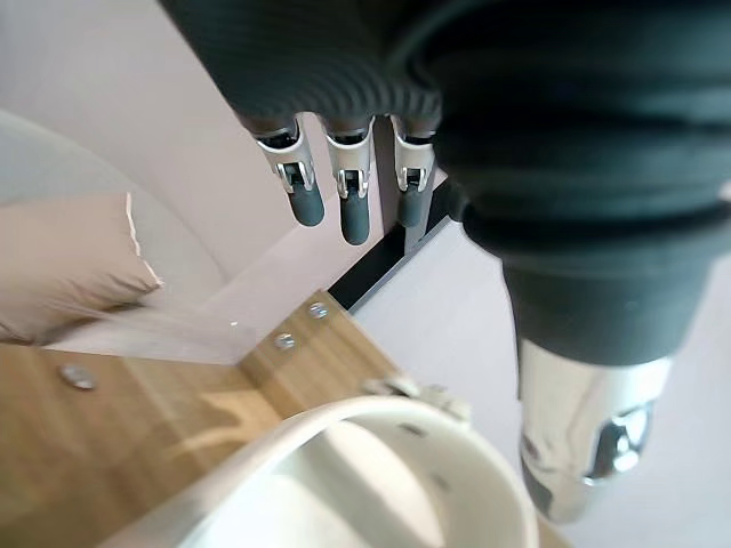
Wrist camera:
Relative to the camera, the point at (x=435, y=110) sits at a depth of 67 mm.
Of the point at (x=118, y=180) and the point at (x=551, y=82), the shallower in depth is the point at (x=551, y=82).
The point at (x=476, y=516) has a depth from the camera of 160 mm.
